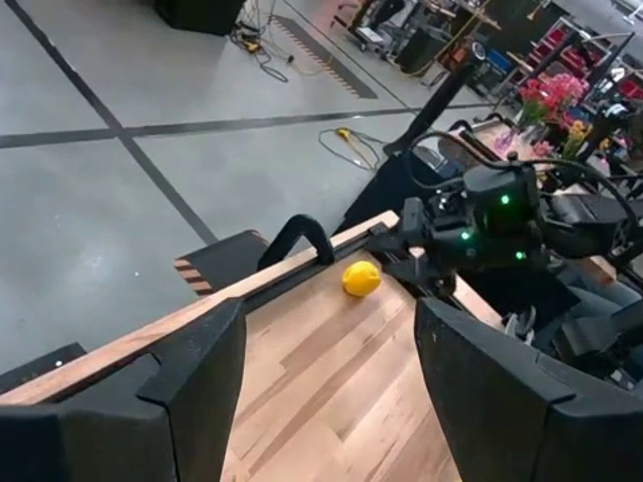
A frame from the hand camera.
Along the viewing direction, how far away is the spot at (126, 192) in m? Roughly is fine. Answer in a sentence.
The z-distance from the camera to the spot at (126, 192) is 1.8 m.
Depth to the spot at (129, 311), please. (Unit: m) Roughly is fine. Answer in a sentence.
Looking through the camera, the spot at (129, 311) is about 1.4 m away.
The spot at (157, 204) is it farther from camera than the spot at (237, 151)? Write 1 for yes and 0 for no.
0
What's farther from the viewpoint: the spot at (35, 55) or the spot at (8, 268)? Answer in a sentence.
Of the spot at (35, 55) and the spot at (8, 268), the more remote from the camera is the spot at (35, 55).
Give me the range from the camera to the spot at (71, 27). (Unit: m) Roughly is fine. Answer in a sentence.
The image puts the spot at (71, 27) at a depth of 2.4 m.
